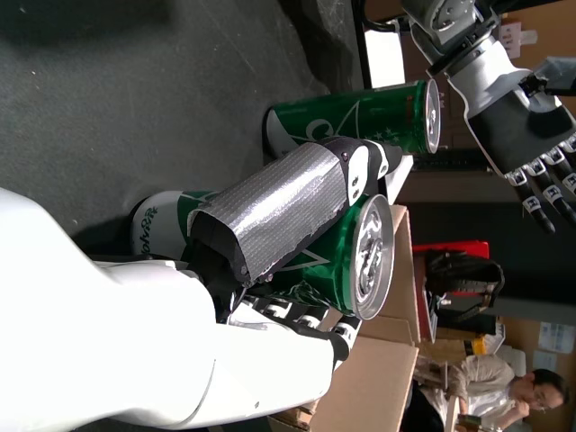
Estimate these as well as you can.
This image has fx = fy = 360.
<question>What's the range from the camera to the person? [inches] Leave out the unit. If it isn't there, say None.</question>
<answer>79.1</answer>
